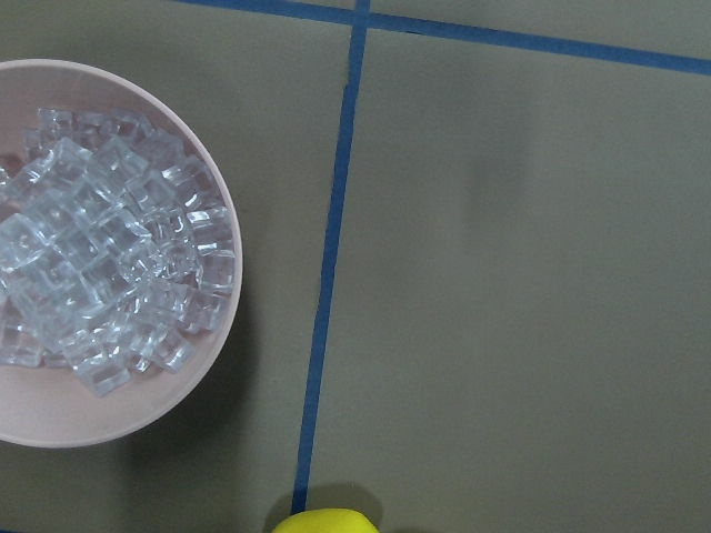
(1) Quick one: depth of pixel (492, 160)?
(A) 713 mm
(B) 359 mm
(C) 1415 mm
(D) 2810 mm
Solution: (B) 359 mm
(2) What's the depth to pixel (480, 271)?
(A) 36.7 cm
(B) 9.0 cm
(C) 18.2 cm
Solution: (A) 36.7 cm
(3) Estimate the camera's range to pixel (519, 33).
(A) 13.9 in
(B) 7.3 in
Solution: (A) 13.9 in
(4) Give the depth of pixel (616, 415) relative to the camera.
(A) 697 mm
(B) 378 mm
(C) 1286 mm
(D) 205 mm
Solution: (B) 378 mm
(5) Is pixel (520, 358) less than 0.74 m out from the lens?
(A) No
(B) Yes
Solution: (B) Yes
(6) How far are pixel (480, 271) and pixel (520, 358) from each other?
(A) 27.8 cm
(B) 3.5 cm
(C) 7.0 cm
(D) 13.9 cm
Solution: (C) 7.0 cm
